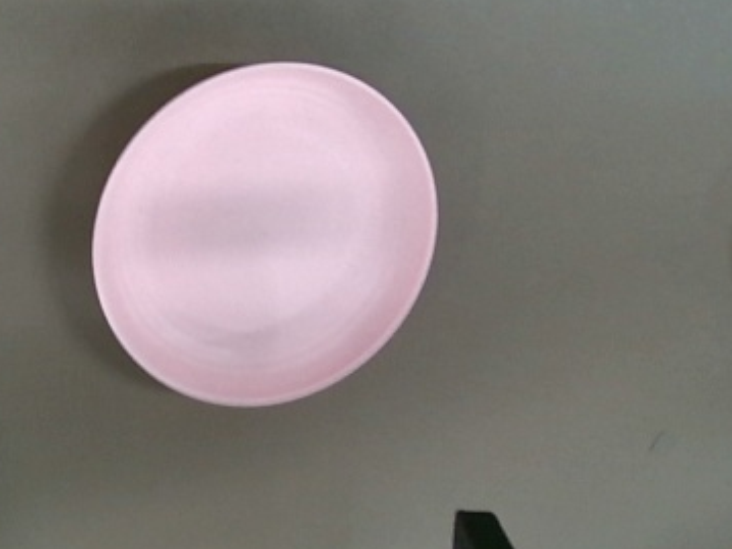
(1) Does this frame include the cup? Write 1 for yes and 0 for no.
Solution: 0
(2) What is the true 3D distance from the spot at (323, 335) to the spot at (262, 458)?
Solution: The distance is about 3.8 inches.
